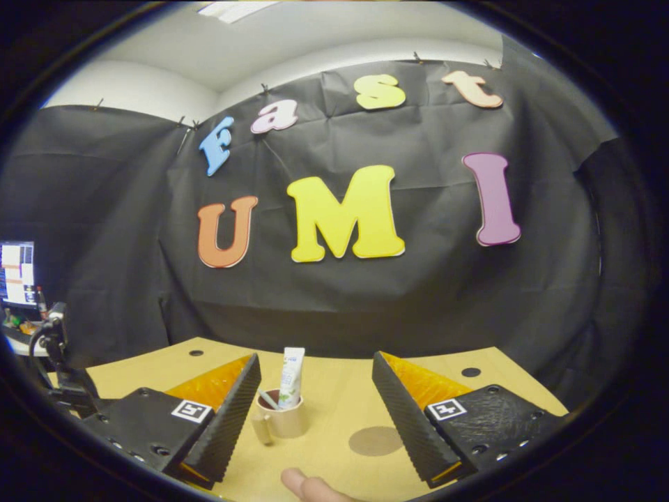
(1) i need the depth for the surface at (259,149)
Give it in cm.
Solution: That's 85.5 cm.
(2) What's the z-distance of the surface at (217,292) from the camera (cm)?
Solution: Around 78.0 cm.
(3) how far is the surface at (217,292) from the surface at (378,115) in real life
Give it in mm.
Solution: About 1006 mm, straight-line.
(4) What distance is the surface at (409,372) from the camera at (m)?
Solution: Maybe 0.106 m.
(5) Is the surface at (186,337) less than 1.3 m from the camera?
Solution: yes
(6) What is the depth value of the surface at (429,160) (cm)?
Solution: That's 60.1 cm.
